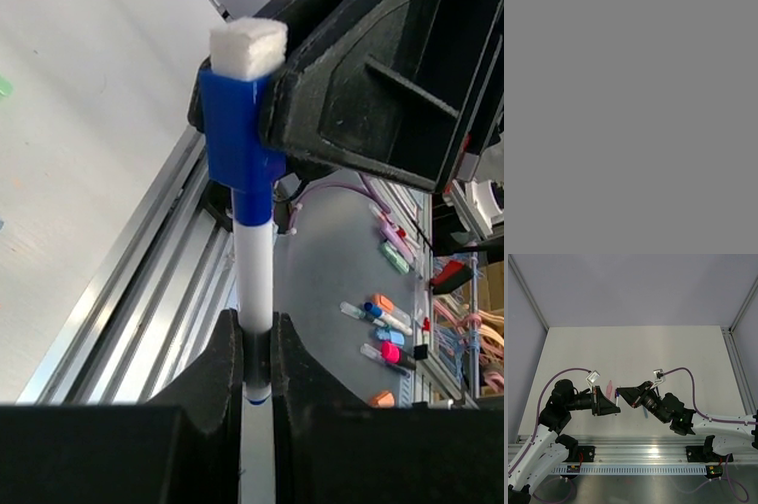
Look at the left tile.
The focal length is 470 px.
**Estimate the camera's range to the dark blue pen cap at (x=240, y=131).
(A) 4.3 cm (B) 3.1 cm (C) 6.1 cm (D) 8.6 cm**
D

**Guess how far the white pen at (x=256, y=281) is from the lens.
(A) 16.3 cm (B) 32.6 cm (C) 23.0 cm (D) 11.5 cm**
D

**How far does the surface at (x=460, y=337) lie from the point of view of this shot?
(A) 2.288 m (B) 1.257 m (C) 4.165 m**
A

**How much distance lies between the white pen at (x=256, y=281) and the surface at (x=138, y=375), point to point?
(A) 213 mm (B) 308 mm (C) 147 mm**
B

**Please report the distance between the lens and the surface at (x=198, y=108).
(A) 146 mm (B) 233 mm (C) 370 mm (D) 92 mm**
D

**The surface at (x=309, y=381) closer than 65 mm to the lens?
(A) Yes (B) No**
B

